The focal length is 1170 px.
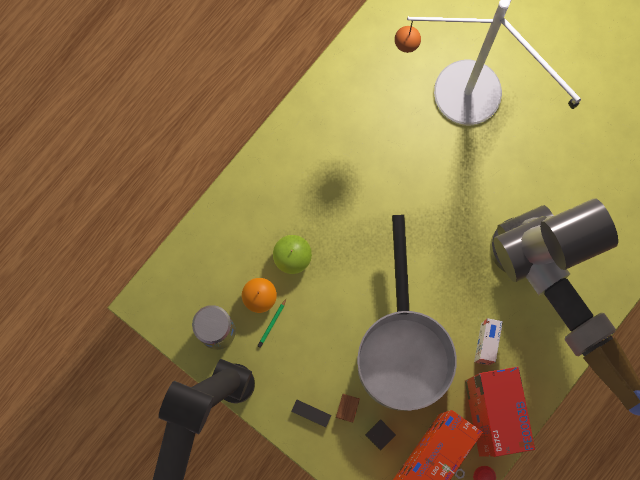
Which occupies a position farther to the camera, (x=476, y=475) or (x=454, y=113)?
(x=454, y=113)

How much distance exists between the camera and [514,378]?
189.1cm

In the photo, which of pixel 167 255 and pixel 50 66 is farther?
pixel 50 66

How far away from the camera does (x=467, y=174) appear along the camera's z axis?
2.155 metres

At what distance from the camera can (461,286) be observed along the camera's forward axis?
211.8cm

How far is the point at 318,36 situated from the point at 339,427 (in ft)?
4.185

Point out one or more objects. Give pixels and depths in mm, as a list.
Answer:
- block [311, 413]: 2063 mm
- pot [405, 347]: 2094 mm

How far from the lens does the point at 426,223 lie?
7.016ft

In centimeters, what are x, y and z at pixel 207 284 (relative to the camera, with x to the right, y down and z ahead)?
(-20.4, 8.1, 211.8)

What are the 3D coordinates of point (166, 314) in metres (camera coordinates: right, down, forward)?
(-0.277, 0.134, 2.108)

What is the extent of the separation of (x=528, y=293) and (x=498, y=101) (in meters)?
0.360

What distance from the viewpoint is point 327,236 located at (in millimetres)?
2134

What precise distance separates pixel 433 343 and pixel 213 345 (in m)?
0.396

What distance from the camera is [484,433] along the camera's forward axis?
1.950 metres

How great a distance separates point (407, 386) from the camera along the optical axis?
208.1 cm

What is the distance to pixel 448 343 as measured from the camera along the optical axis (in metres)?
2.035

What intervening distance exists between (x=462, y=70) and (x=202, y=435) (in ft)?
3.824

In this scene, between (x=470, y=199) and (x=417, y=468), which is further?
(x=470, y=199)
